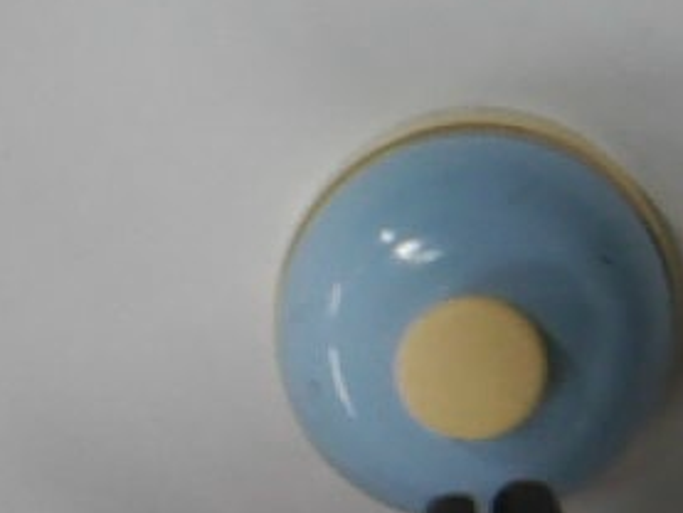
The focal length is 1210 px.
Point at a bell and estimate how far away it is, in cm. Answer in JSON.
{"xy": [477, 339], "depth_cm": 15.3}
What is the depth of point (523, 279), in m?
0.157
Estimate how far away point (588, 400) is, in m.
0.164
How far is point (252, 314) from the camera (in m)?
0.197
